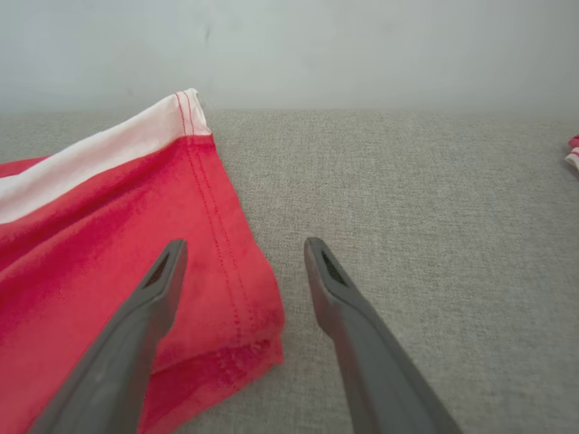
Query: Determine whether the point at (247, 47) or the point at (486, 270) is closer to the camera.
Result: the point at (486, 270)
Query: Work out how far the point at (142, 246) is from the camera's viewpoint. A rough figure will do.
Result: 14 centimeters
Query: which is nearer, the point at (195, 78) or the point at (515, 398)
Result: the point at (515, 398)
